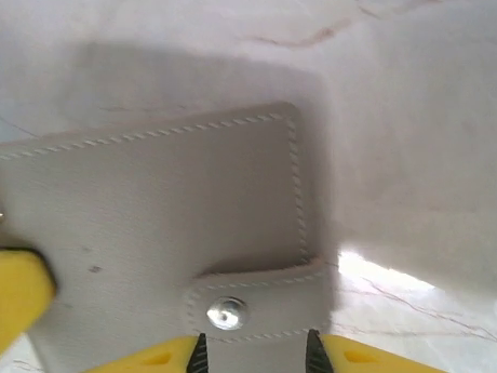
**Question:** Scanning the photo bottom row first and moving up, which gets encountered earlier, the wallet or the metal stud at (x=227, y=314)? Return JSON.
**Answer:** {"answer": "the metal stud"}

**Question:** Suppose the photo is turned upside down. Does the metal stud end up nearer the top than the wallet? Return JSON.
**Answer:** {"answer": "yes"}

